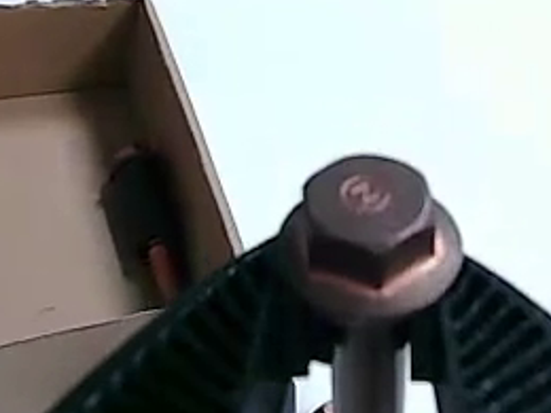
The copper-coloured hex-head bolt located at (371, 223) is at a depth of 11.4 centimeters.
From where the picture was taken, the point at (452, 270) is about 11.9 centimeters away.
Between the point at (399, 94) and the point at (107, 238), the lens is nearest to the point at (107, 238).
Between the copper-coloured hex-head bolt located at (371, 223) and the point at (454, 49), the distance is 39.6 centimeters.
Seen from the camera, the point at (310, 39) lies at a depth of 47.9 centimeters.
